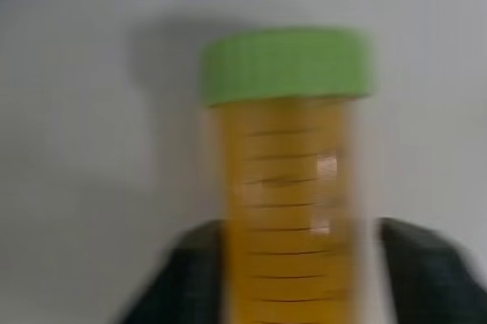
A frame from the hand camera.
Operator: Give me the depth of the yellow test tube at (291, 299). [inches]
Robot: It's 3.7 inches away.
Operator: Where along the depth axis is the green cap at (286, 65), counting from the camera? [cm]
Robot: Close to 8.4 centimeters.
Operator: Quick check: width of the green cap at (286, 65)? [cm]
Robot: About 1.2 centimeters across.
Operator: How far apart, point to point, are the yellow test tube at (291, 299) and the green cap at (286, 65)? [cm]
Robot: I'd say 4.7 centimeters.
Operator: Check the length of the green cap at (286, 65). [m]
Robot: Roughly 0.035 meters at its longest.
